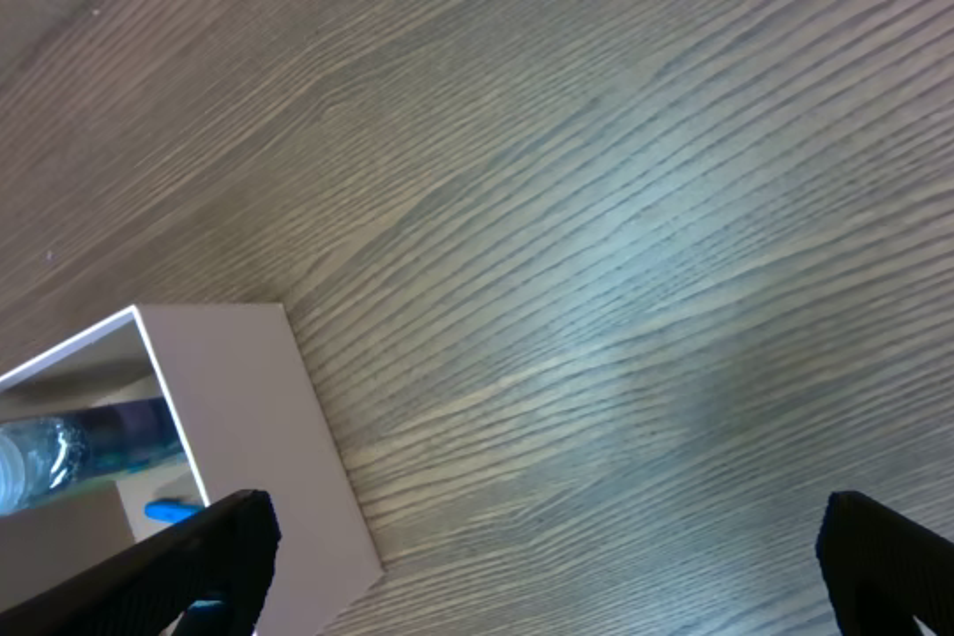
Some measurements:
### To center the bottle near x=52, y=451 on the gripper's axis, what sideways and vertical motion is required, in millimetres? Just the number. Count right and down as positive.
[-250, 112]

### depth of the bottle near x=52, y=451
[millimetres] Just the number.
290

